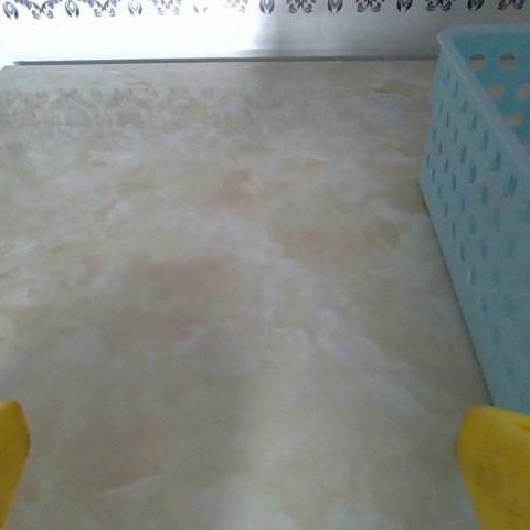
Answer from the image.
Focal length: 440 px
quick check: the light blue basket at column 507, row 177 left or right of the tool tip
right
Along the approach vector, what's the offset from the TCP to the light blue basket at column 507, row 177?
2.9 inches
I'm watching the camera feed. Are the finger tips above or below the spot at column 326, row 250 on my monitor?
below
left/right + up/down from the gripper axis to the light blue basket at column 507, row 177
3.5 inches to the right, then 1.4 inches up
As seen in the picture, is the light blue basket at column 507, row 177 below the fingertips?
no
